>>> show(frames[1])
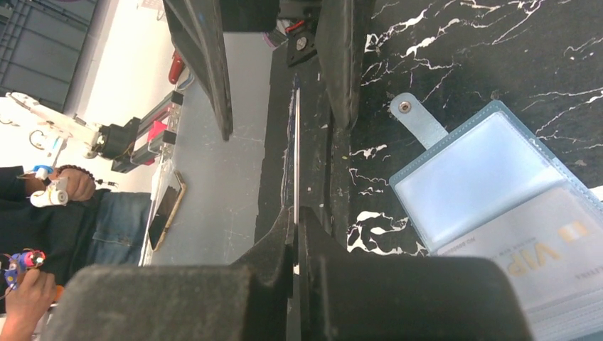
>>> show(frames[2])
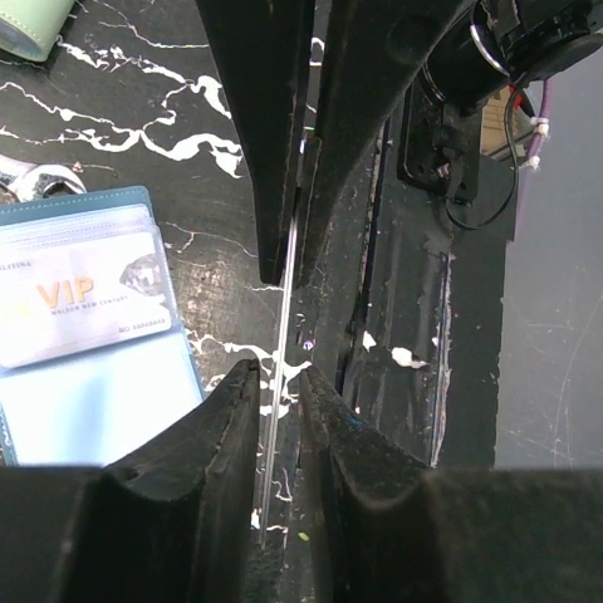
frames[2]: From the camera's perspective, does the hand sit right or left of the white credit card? Right.
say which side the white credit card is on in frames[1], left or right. Right.
